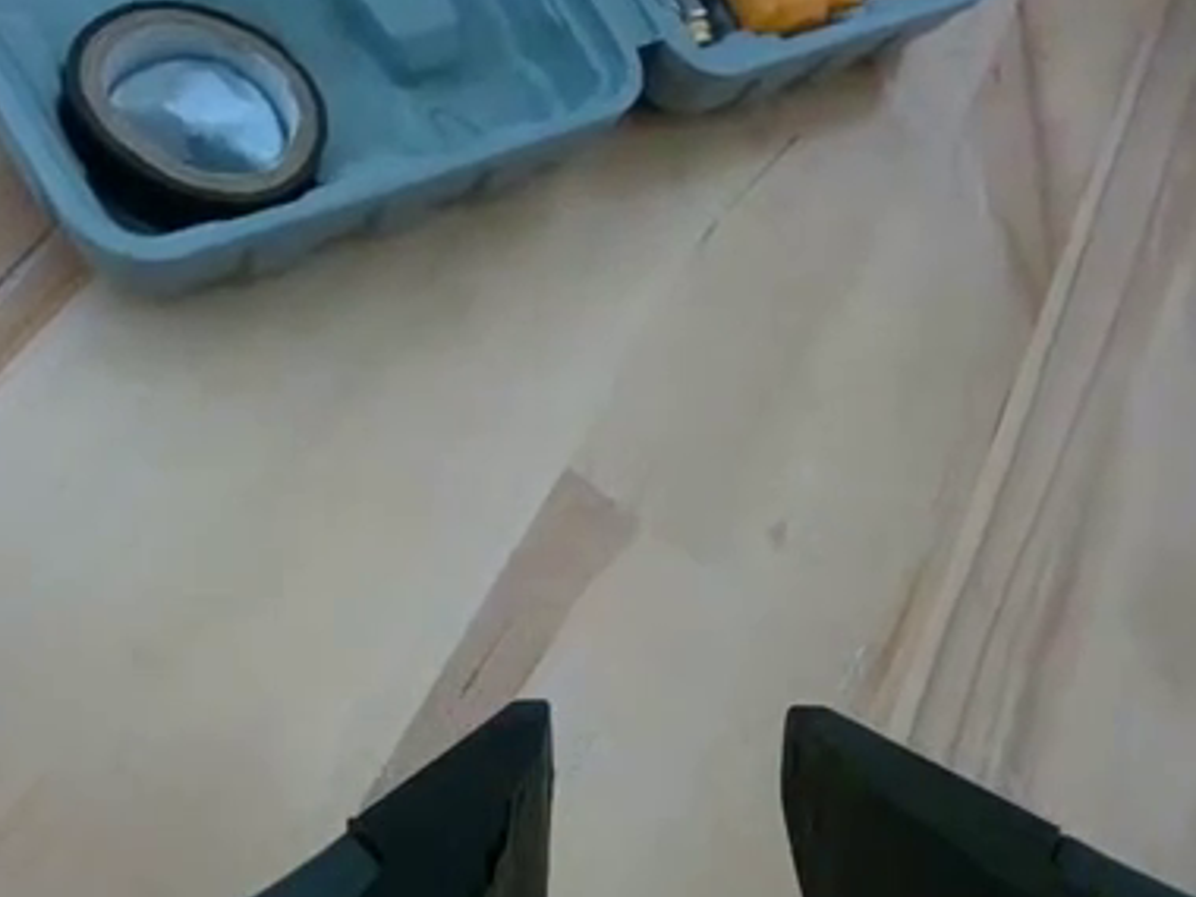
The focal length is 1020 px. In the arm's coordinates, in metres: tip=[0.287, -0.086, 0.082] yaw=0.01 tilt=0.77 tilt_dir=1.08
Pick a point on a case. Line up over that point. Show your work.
Case: at (476, 83)
Going straight down, the gripper lands at: (447, 808)
Error right in the image: about -0.007 m, ignoring height (the point only appears right of the landing spot because of the viewpoint)
Error up in the image: about 0.141 m
Image right, in the arm's axes = (cos(yaw), sin(yaw)) = (cos(0.01), sin(0.01)) = (1.000, 0.010)
Image up, in the arm's axes = (-sin(yaw), cos(yaw)) = (-0.010, 1.000)
Move = error right * image right + error up * image up = -0.007 * (1.000, 0.010) + 0.141 * (-0.010, 1.000) = (-0.008, 0.141) m
Target = tip + move = (0.287, -0.086) + (-0.008, 0.141) = (0.279, 0.055) m
Length of the move = sqrt((-0.008)^2 + 0.141^2) = 0.141 m
Lined up before the move (within 0.02 m)? 0.141 >= 0.02, so no
